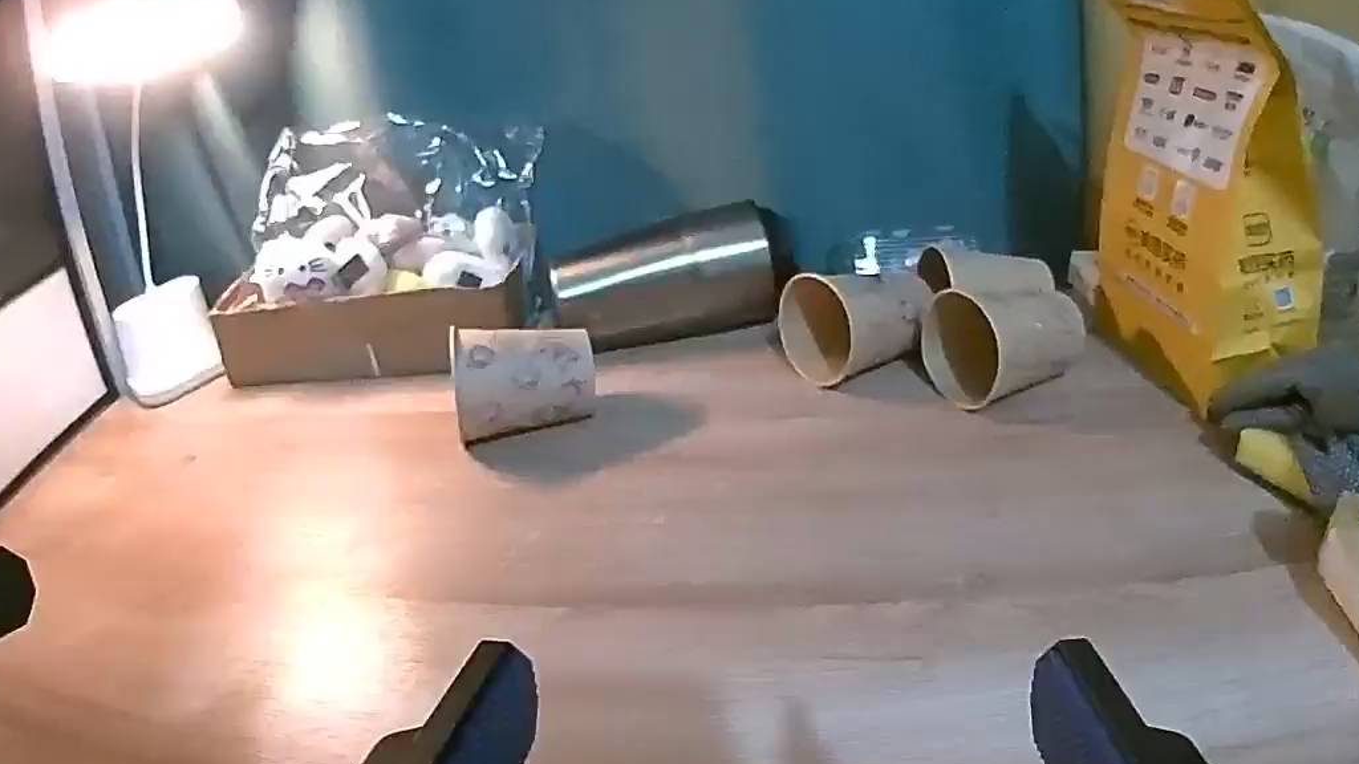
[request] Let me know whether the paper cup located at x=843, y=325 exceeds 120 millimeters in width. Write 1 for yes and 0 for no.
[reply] 0
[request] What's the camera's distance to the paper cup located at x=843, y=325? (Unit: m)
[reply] 0.532 meters
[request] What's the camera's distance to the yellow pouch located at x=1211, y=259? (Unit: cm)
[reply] 41.4 centimeters
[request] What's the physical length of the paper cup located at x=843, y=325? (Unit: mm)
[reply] 92 millimeters
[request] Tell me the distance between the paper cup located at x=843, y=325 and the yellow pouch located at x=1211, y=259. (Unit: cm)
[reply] 23.7 centimeters
